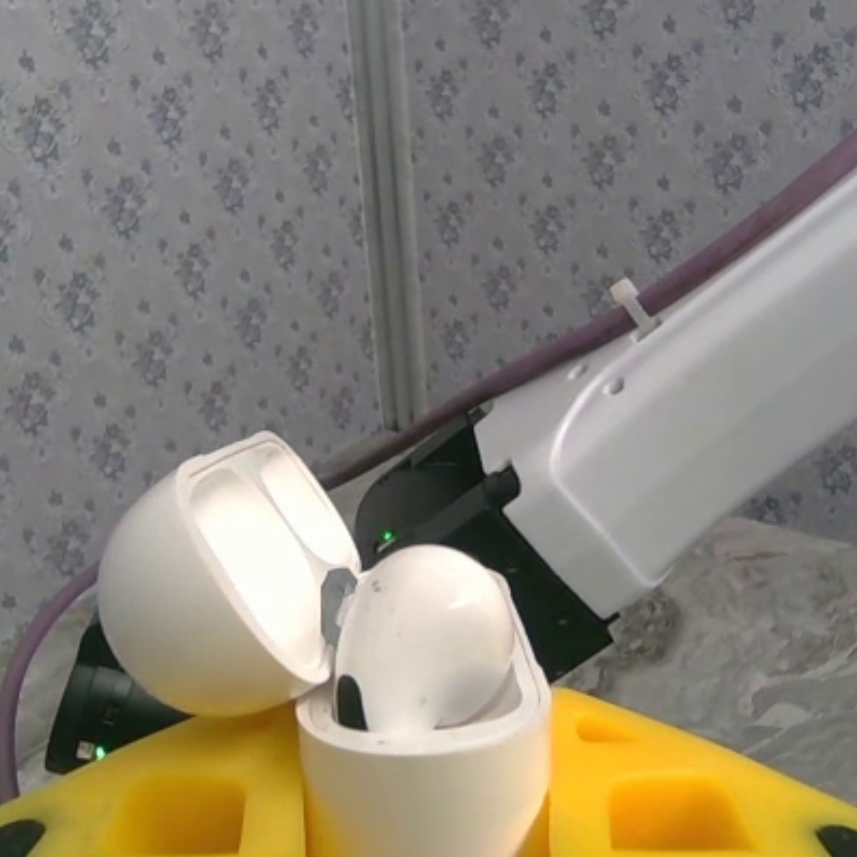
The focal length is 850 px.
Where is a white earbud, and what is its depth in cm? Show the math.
Location: (427, 644)
Endpoints: (343, 628), (510, 658)
Size in the image = sqrt((510 - 343)^2 + (658 - 628)^2) = 170 px
Real size: about 1.4 cm
Depth = focal length * real size / size in the image = 850 * 1.4 / 170 = 7.0 cm
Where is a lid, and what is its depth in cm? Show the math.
Location: (216, 565)
Endpoints: (166, 478), (292, 698)
Size in the image = sqrt((292 - 166)^2 + (698 - 478)^2) = 254 px
Real size: about 2.3 cm
Depth = focal length * real size / size in the image = 850 * 2.3 / 254 = 7.7 cm
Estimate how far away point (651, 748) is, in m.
0.075
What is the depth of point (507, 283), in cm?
90.3
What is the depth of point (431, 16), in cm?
85.3
